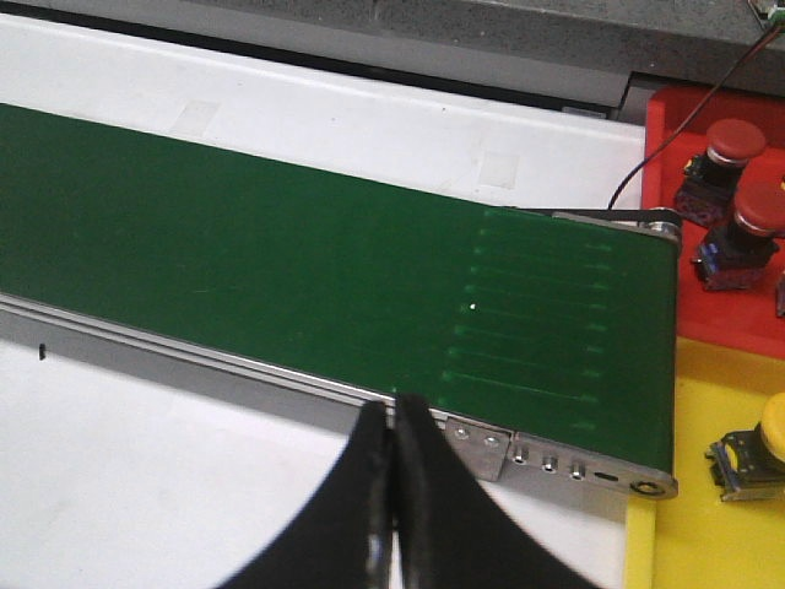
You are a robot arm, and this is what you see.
> Does 17 inches of forward motion undershoot the red plastic tray at (737, 319), in terms of where the gripper's fingertips end up?
No
> Should the robot shift its gripper right or left to close the space between the gripper and the red plastic tray at (737, 319)?
Right
> Looking at this image, if the gripper moves 9 inches forward, will the fingertips stop short of the red cap at (737, 140)?
Yes
> In this wrist photo, which way must the yellow tray at (693, 540) be shifted sideways to sit at the horizontal centre?
Left
> In the frame, is the red cap at (737, 140) left or right of the gripper jaws?
Right
> Toward the red plastic tray at (737, 319) in the image: is the red cap at (737, 140) moved up or down?
Down
